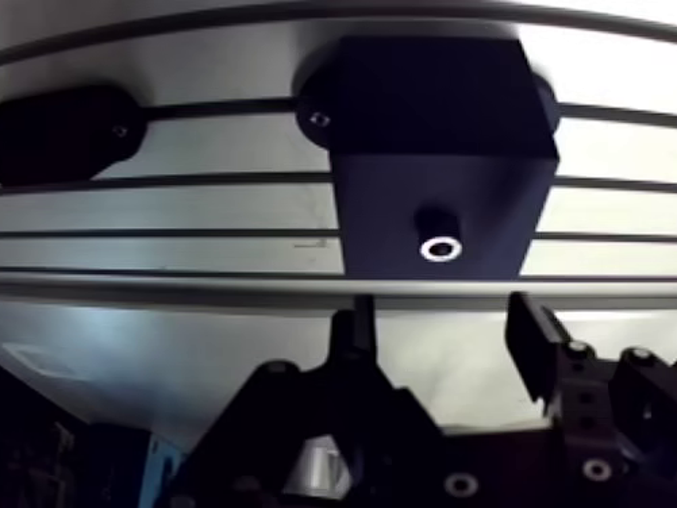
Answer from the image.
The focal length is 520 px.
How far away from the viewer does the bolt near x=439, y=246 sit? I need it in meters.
Roughly 0.188 m from the viewpoint.

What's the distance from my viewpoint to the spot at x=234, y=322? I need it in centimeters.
Approximately 39.6 cm.

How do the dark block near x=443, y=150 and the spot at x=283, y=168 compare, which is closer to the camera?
The dark block near x=443, y=150 is closest.

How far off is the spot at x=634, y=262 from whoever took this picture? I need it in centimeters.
Roughly 31.5 cm.

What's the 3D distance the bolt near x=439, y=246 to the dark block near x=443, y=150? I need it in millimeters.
My estimate is 42 mm.

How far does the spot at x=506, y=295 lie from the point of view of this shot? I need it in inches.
Its depth is about 14.1 in.

